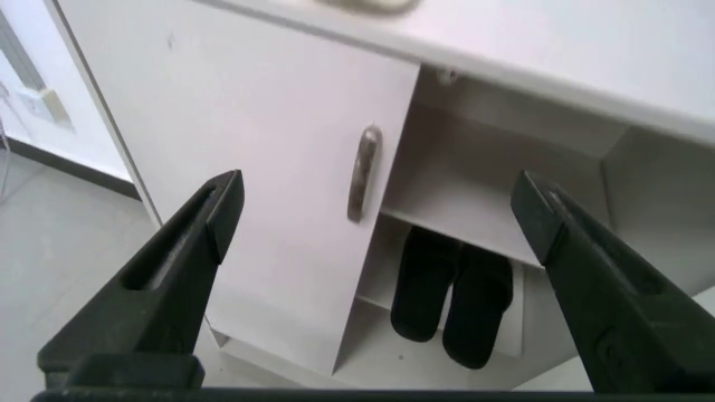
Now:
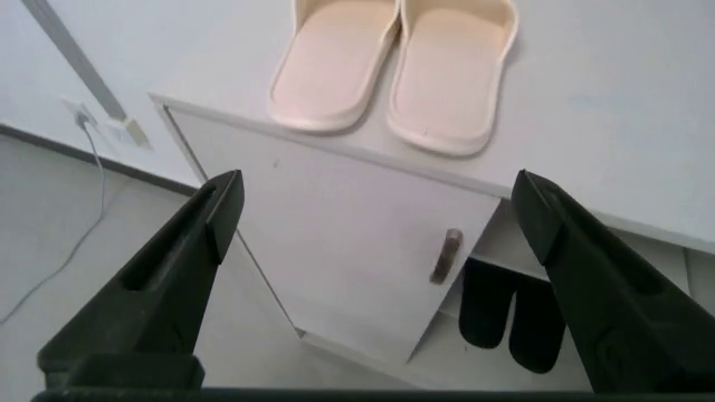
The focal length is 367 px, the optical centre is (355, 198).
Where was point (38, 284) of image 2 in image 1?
out of view
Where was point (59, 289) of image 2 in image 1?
out of view
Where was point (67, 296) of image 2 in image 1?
out of view
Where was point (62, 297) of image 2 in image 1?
out of view
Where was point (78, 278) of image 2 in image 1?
out of view
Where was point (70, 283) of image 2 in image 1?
out of view
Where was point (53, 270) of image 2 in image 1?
out of view
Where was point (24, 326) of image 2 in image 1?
out of view
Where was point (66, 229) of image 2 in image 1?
out of view
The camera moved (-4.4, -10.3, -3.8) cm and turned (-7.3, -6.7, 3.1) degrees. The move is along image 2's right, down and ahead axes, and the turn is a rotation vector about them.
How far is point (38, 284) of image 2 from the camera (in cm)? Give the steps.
In image 1: out of view, so can't triangulate
Depth ≈ 97.5 cm
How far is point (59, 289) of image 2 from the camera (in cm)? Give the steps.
In image 1: out of view, so can't triangulate
Depth ≈ 96.2 cm
